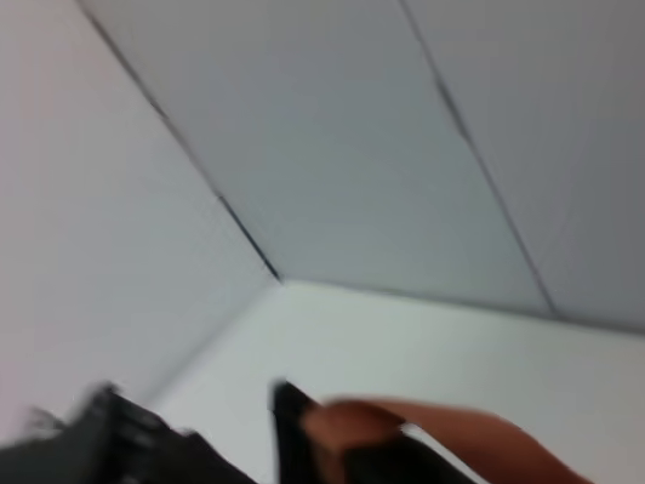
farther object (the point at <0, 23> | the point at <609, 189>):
The point at <0, 23>.
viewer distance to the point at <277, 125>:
65.4 cm.
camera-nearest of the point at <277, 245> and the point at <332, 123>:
The point at <332, 123>.
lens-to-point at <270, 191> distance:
74.8 cm.
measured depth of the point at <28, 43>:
73.1 cm.
